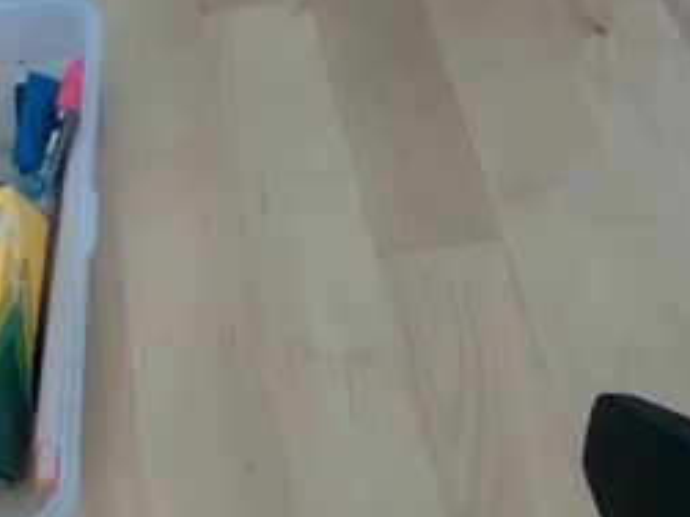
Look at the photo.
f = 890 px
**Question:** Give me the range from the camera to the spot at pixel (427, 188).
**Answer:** 35.1cm

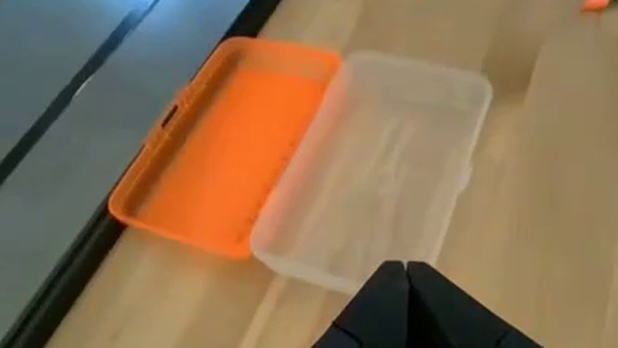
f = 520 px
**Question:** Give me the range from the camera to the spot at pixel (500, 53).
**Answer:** 49.3cm

